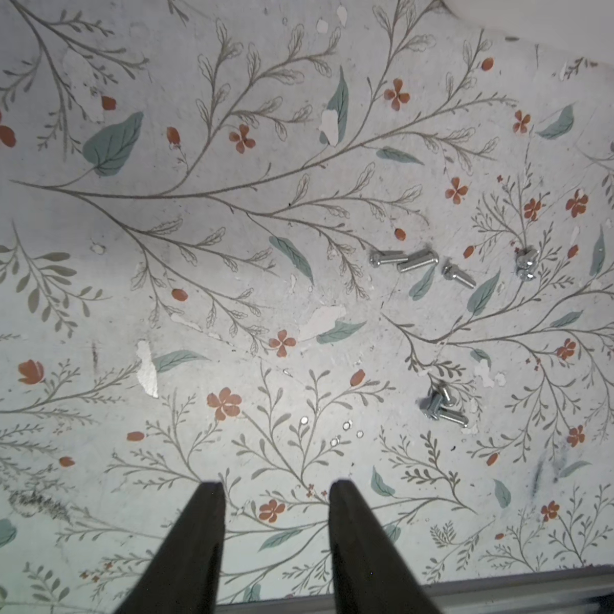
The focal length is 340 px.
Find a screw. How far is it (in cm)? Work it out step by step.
Location: (424, 259)
Edges: (397, 265), (437, 255)
Apparent size = √((437 − 397)² + (265 − 255)²) = 41 px
True size ≈ 2.4 cm
Distance from the camera = focal length × true size / apparent size = 340 × 2.4 / 41 = 19.9 cm
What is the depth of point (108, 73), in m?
0.152
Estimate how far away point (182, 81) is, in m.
0.159
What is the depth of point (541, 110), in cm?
20.4
